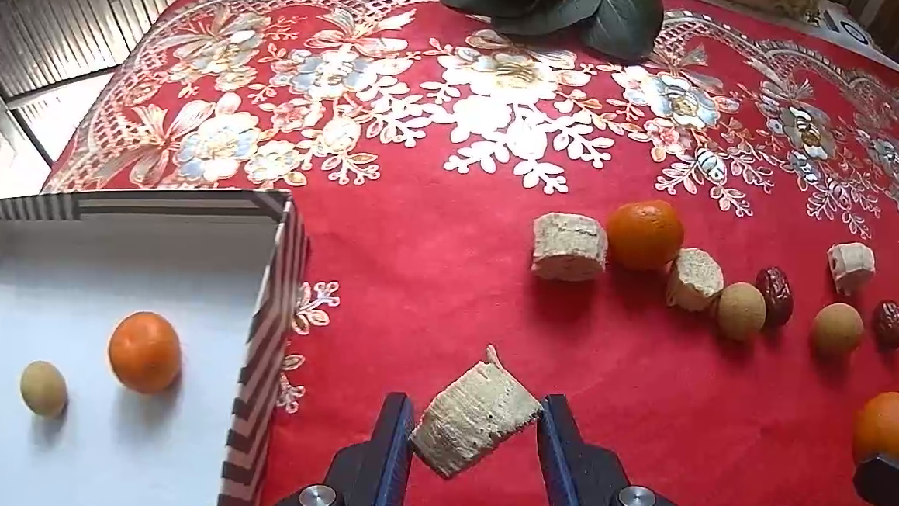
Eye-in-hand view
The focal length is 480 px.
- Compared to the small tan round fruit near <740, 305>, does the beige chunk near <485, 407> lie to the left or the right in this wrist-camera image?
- left
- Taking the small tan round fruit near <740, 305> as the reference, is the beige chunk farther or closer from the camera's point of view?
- closer
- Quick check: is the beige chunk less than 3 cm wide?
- yes
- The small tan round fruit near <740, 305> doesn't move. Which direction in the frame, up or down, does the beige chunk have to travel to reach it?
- up
